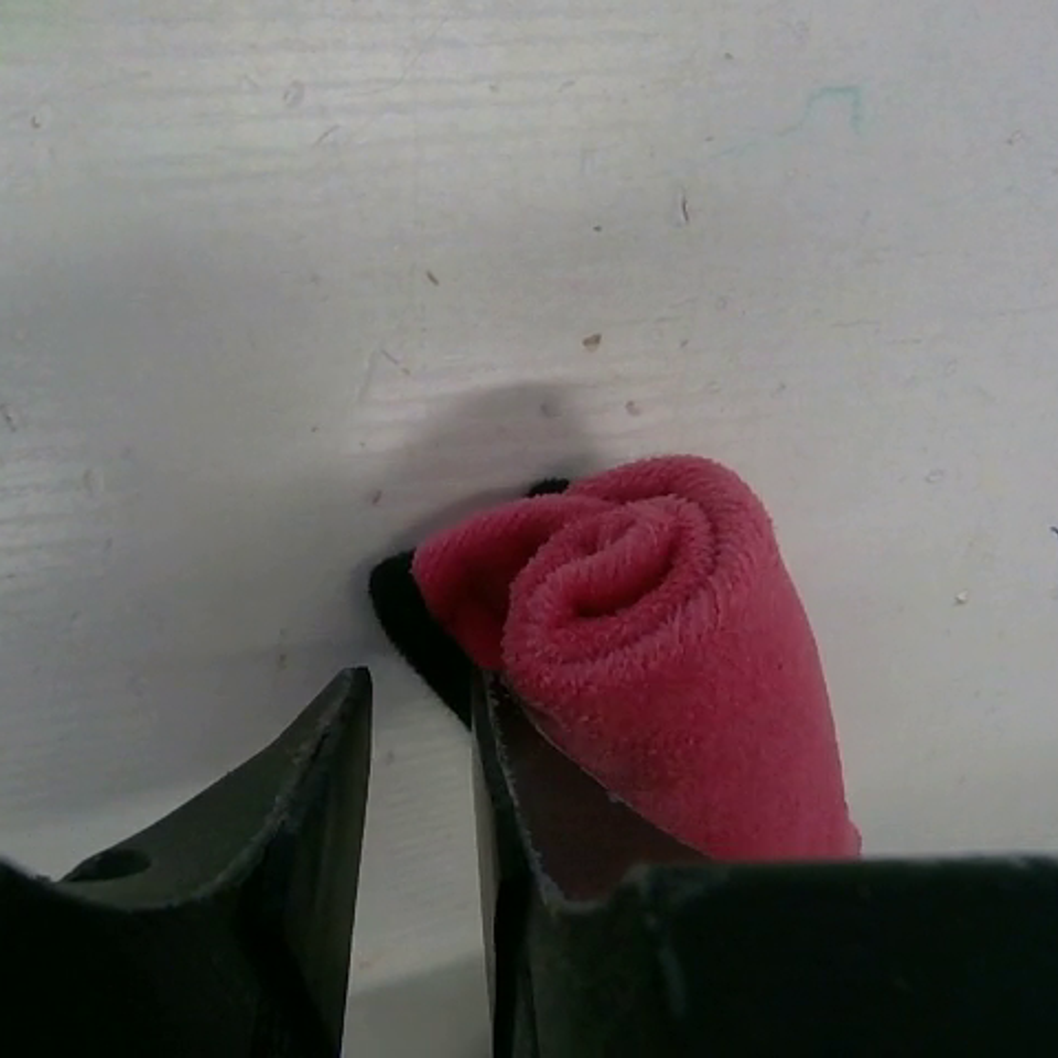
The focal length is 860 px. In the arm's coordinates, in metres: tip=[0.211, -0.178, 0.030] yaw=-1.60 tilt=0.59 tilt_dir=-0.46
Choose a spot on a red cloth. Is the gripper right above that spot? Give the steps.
Red cloth: at (629, 596)
Where the gripper would land: (404, 641)
Error right in the image ≈ 0.025 m
Error up in the image ≈ 0.023 m
Image right, in the arm's axes = (cos(yaw), sin(yaw)) = (cos(-1.60), sin(-1.60)) = (-0.029, -1.000)
Image up, in the arm's axes = (-sin(yaw), cos(yaw)) = (1.000, -0.029)
Move = error right · image right + error up · image up = 0.025 · (-0.029, -1.000) + 0.023 · (1.000, -0.029) = (0.022, -0.026) m
Target = tip + move = (0.211, -0.178) + (0.022, -0.026) = (0.233, -0.204) m
Distance to move = √(0.022² + (-0.026)²) = 0.034 m
Lined up (within 0.02 m)? 0.034 ≥ 0.02, so no
